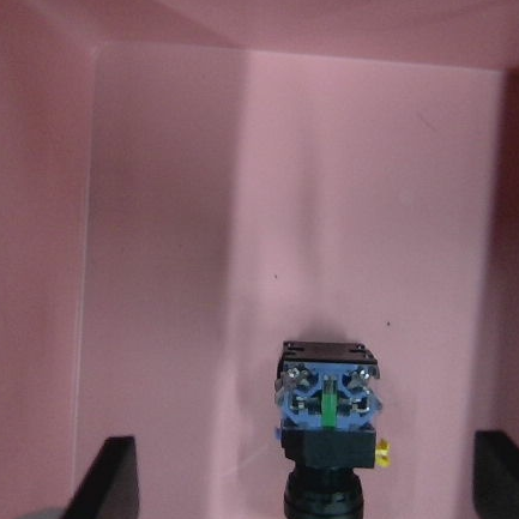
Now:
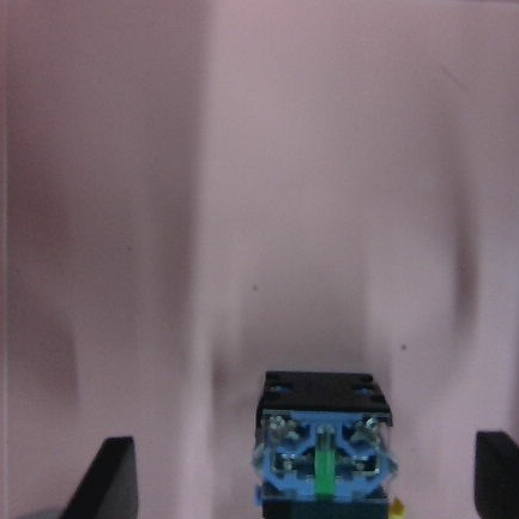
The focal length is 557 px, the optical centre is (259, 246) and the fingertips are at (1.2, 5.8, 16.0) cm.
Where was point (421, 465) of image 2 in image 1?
[401, 417]
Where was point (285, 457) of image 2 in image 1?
[299, 399]
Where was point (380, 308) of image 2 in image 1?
[370, 295]
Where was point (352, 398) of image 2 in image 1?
[350, 355]
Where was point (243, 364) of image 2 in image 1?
[266, 336]
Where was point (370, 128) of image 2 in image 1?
[364, 159]
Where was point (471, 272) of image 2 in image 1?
[440, 270]
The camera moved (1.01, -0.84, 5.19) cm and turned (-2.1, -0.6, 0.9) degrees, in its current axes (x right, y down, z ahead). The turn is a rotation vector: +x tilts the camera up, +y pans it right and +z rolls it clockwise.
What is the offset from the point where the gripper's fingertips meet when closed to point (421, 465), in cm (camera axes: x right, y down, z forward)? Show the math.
In image 1: (401, 417)
Lens distortion: small
Corrected for the turn = (401, 417) rotated by (2.1, 0.6, -0.9) degrees = (408, 393)
Shift in y = 393 - 465 = -72 px
Pixels from centre = 393 - 246 = 147 px
Depth = (focal length · move down - pixels from centre · move ahead) / shift = (557 · (-0.84) - 147 · 5.19) / (-72) = (-467.88 - 762.93) / (-72) = -1230.81 / (-72) = 17.1 cm
Right of the camera = (x - centre x) · depth / focal length = (421 - 259) · 17.1 / 557 = 5.0 cm
Down from the camera = (y - centre y) · depth / focal length = (465 - 246) · 17.1 / 557 = 6.7 cm
From the fingertips = (right, down, depth) - fingertips = (5.0, 6.7, 17.1) - (1.2, 5.8, 16.0) = (3.8, 0.9, 1.1) cm
If I closed now, would that point be between the fingertips? maybe
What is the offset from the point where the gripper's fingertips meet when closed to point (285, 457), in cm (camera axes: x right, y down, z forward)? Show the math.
In image 1: (299, 399)
Lens distortion: small
Corrected for the turn = (299, 399) rotated by (2.1, 0.6, -0.9) degrees = (307, 377)
Shift in y = 377 - 457 = -80 px
Pixels from centre = 377 - 246 = 131 px
Depth = (focal length · move down - pixels from centre · move ahead) / shift = (557 · (-0.84) - 131 · 5.19) / (-80) = (-467.88 - 679.89) / (-80) = -1147.77 / (-80) = 14.3 cm
Right of the camera = (x - centre x) · depth / focal length = (285 - 259) · 14.3 / 557 = 0.7 cm
Down from the camera = (y - centre y) · depth / focal length = (457 - 246) · 14.3 / 557 = 5.4 cm
From the fingertips = (right, down, depth) - fingertips = (0.7, 5.4, 14.3) - (1.2, 5.8, 16.0) = (-0.5, -0.4, -1.7) cm
If I closed now, would that point be between the fingertips? yes
